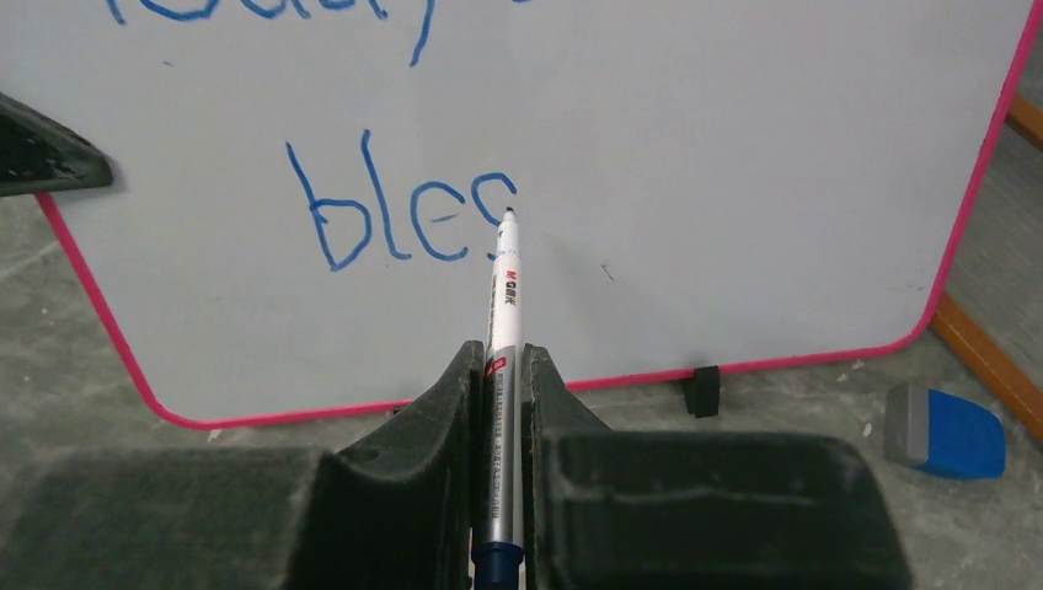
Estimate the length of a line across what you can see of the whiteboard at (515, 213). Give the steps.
Physical size ≈ 41.2 cm
Edge pixels: (49, 213), (964, 213)
Size in the image = 964 − 49 = 915 px
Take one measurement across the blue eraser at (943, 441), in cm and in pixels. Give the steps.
Physical size ≈ 4.5 cm
Edge pixels: (938, 474), (952, 394)
Size in the image = √((952 − 938)² + (474 − 394)²) = 81 px
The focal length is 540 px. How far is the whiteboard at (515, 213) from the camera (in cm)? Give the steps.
Depth = focal length × physical size ÷ size in the image = 540 × 41.2 ÷ 915 = 24.3 cm
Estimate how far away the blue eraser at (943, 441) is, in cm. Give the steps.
Depth = focal length × physical size ÷ size in the image = 540 × 4.5 ÷ 81 = 30.0 cm
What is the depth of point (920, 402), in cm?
29.4
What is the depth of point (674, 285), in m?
0.263
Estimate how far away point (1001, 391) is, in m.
0.297
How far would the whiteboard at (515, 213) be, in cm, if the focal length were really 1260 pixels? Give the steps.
Depth = focal length × physical size ÷ size in the image = 1260 × 41.2 ÷ 915 = 56.7 cm
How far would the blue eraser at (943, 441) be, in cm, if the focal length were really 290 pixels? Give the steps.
Depth = focal length × physical size ÷ size in the image = 290 × 4.5 ÷ 81 = 16.1 cm
